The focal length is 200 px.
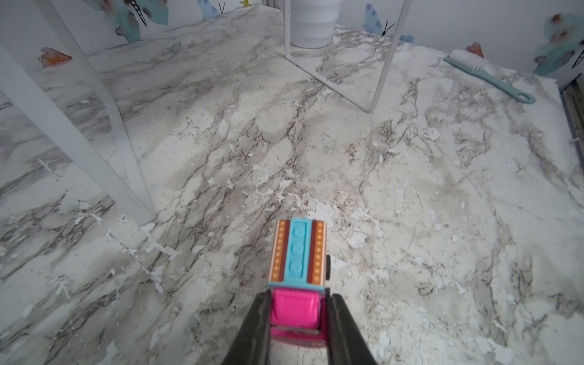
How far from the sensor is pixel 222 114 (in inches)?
10.39

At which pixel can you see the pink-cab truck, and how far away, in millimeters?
(297, 252), 88 millimeters

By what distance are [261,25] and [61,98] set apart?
1.284ft

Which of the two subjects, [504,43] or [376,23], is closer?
[504,43]

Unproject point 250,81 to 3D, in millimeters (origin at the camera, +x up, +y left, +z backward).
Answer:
(151, 68, -317)

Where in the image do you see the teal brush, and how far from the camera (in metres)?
(490, 76), 0.362 metres

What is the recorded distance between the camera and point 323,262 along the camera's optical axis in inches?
3.40

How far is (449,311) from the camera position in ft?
0.467

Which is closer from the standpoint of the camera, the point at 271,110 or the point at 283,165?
the point at 283,165

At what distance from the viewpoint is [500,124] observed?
28.4 cm

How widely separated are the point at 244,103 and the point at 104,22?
314 mm

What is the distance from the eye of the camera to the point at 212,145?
229mm

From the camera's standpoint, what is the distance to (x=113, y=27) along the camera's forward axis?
36.5cm

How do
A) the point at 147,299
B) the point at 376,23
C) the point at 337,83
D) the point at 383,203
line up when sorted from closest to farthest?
1. the point at 147,299
2. the point at 383,203
3. the point at 337,83
4. the point at 376,23

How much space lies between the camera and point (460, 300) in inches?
5.77

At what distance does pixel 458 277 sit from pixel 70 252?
11.57 inches

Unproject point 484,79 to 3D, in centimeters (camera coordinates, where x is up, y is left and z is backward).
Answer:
(17.6, -33.3, -36.0)

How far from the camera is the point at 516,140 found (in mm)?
264

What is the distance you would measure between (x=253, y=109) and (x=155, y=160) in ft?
0.426
